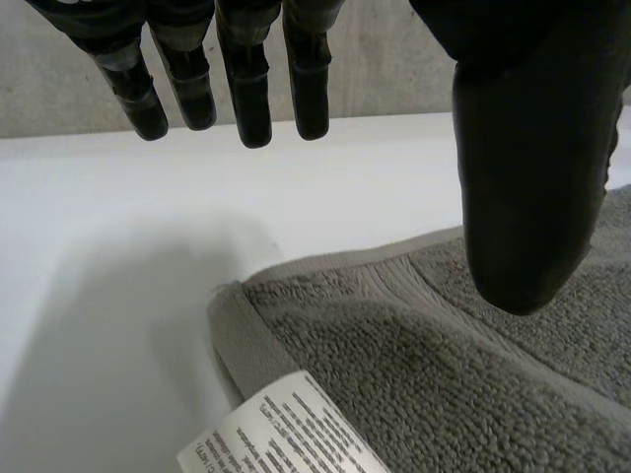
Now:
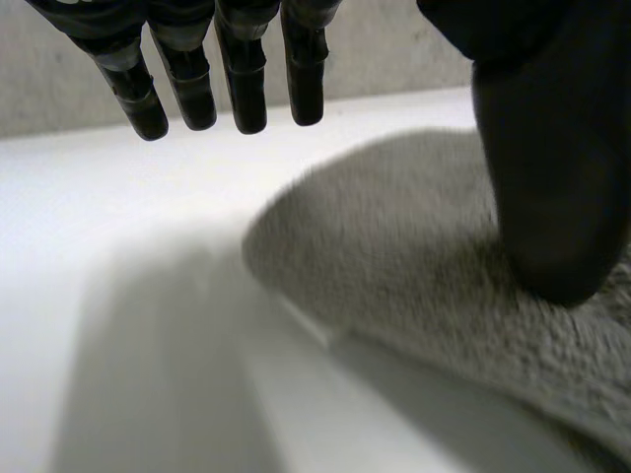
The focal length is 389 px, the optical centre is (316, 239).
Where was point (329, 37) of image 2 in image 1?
hidden
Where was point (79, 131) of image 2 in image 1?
[217, 126]
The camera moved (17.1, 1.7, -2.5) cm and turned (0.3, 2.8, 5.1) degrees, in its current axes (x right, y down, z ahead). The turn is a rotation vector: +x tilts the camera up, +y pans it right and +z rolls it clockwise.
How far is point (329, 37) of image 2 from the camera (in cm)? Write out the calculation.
Match in image 1: hidden, so can't triangulate
Depth by eye ≈ 68.8 cm
